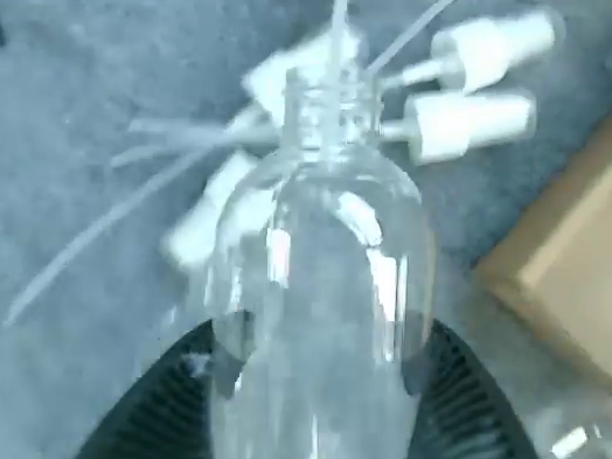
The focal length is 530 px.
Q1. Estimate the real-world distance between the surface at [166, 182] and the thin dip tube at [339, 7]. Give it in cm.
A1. 8.9

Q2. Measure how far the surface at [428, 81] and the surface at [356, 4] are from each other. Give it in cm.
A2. 3.8

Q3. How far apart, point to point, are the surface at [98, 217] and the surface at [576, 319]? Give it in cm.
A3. 17.5

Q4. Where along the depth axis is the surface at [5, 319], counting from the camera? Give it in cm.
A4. 19.1

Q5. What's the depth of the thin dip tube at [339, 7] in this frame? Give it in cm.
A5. 19.1

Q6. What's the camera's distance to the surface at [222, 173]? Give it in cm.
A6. 18.6

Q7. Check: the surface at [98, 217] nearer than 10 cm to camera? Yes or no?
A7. no

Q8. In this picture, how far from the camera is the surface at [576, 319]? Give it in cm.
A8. 18.7

